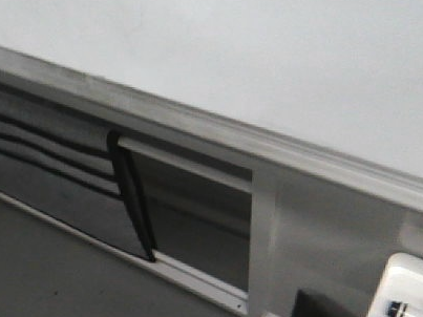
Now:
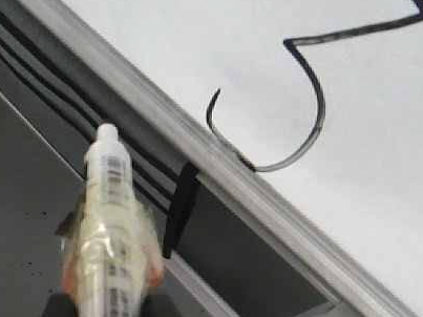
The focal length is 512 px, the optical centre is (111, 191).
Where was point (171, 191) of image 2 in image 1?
[110, 171]
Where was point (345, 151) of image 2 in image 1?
[163, 34]
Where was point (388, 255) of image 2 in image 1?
[222, 92]
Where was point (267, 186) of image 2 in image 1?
[134, 89]
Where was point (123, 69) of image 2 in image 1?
[17, 59]
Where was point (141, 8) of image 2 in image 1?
[12, 9]
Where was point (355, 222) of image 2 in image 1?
[193, 80]
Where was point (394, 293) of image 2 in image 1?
[238, 118]
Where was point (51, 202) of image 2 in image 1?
[59, 281]
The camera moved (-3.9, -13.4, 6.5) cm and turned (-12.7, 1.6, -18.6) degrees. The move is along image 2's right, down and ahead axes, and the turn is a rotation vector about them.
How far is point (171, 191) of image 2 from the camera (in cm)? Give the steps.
In image 1: (110, 171)
Lens distortion: small
Without the rotation = (110, 171) rotated by (12.7, -1.6, 18.6) degrees = (121, 55)
Parallax in y = 55 - 191 = -136 px
Pixels from centre = 55 - 191 = -136 px
Depth = (focal length * move down - pixels from centre * move ahead) / parallax = (512 * (-13.4) - (-136) * 6.5) / (-136) = (-6860.8 - (-884)) / (-136) = -5976.8 / (-136) = 43.9 cm
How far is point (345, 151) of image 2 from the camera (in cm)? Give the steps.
In image 1: (163, 34)
Lens distortion: small
Without the rotation = (163, 34) rotated by (12.7, -1.6, 18.6) degrees = (224, -73)
Parallax in y = -73 - 151 = -224 px
Pixels from centre = -73 - 191 = -264 px
Depth = (focal length * move down - pixels from centre * move ahead) / parallax = (512 * (-13.4) - (-264) * 6.5) / (-224) = (-6860.8 - (-1716)) / (-224) = -5144.8 / (-224) = 23.0 cm
